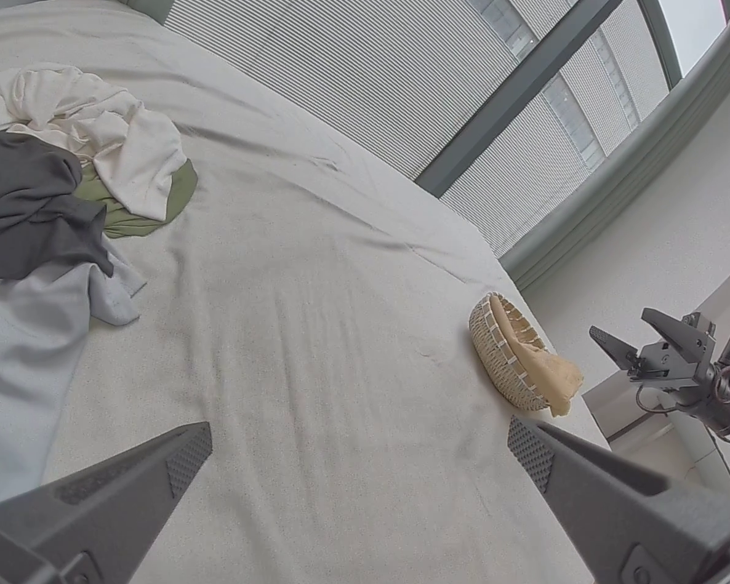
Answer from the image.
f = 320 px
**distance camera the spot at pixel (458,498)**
approximately 0.341m

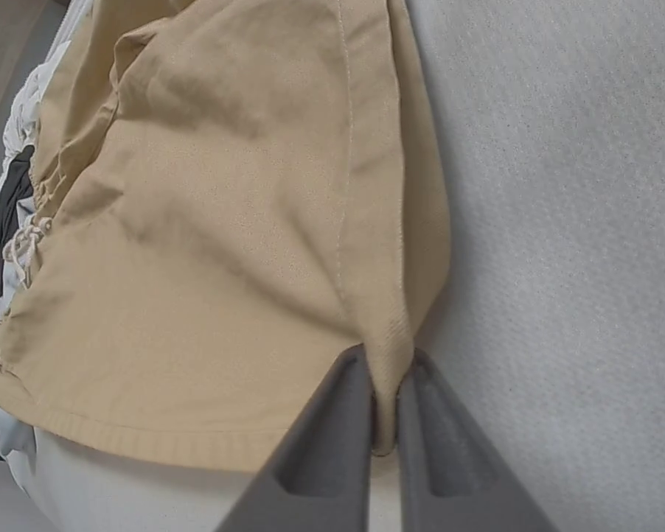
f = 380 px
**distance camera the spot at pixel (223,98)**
approximately 0.157m

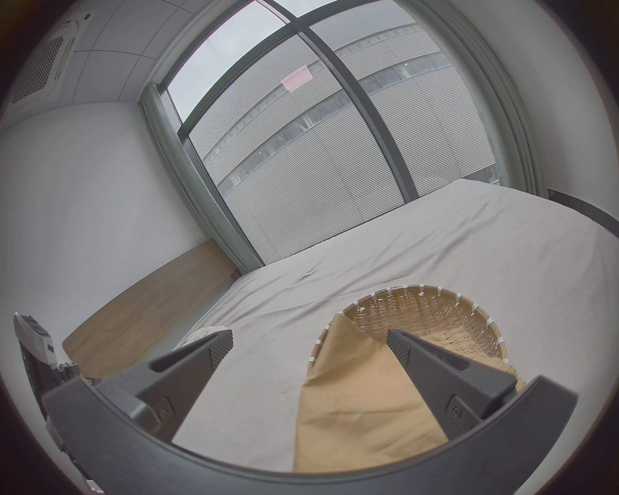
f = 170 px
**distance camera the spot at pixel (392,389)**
approximately 0.192m

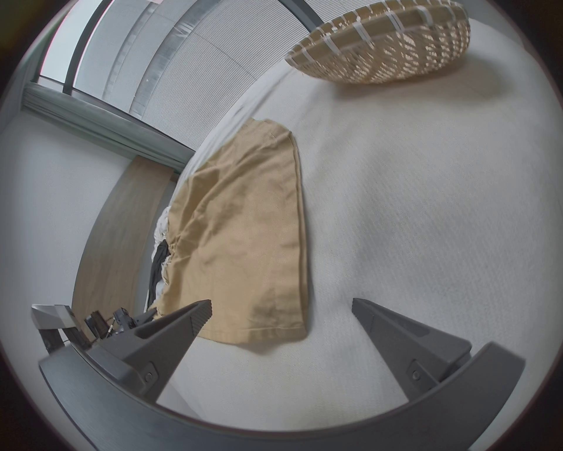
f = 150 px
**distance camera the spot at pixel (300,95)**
approximately 0.224m

